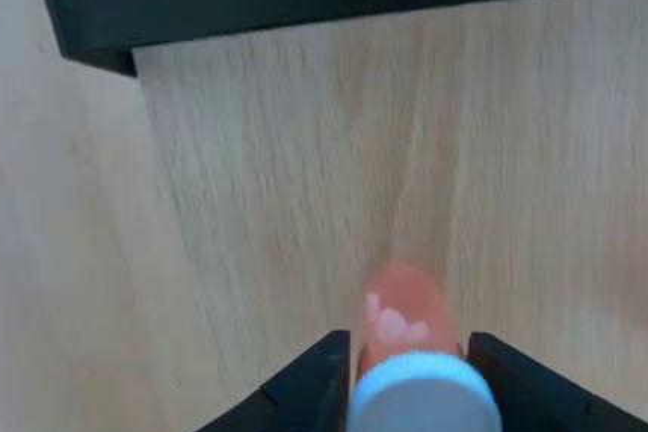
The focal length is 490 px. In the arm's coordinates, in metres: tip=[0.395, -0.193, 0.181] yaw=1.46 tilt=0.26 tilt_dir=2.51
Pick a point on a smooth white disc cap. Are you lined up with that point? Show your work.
Smooth white disc cap: pixel (420, 423)
Spot straight below the gripper: (412, 353)
Error right in the picture ≈ -0.005 m
Error up in the picture ≈ -0.005 m
Picture right, in the arm's axes = (cos(yaw), sin(yaw)) = (cos(1.46), sin(1.46)) = (0.111, 0.994)
Picture up, in the arm's axes = (-sin(yaw), cos(yaw)) = (-0.994, 0.111)
Move = error right × picture right + error up × picture up = -0.005 × (0.111, 0.994) + (-0.005) × (-0.994, 0.111) = (0.004, -0.006) m
Target = tip + move = (0.395, -0.193) + (0.004, -0.006) = (0.399, -0.199) m
Distance to move = √(0.004² + (-0.006)²) = 0.007 m
Lined up (within 0.02 m)? 0.007 < 0.02, so yes
